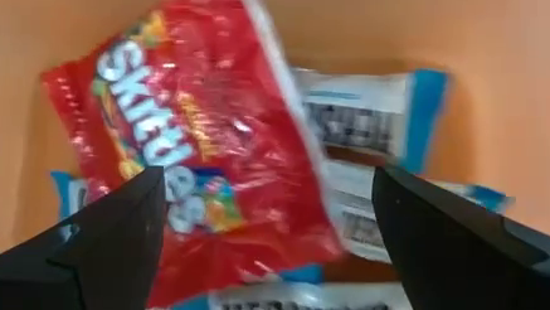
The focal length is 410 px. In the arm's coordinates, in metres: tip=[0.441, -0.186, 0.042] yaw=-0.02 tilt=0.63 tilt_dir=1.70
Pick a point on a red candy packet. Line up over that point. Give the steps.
Red candy packet: at (237, 132)
Spot straight below the gripper: (281, 190)
Gap right in the picture ≈ -0.012 m
Gap up in the picture ≈ 0.016 m
Picture right, in the arm's axes = (cos(yaw), sin(yaw)) = (cos(-0.02), sin(-0.02)) = (1.000, -0.020)
Picture up, in the arm's axes = (-sin(yaw), cos(yaw)) = (0.020, 1.000)
Move = gap right · picture right + gap up · picture up = -0.012 · (1.000, -0.020) + 0.016 · (0.020, 1.000) = (-0.012, 0.016) m
New position = tip + move = (0.441, -0.186) + (-0.012, 0.016) = (0.429, -0.170) m
Length of the move = √((-0.012)² + 0.016²) = 0.02000 m
Lined up before the move (within 0.02 m)? 0.02000 ≥ 0.02, so no
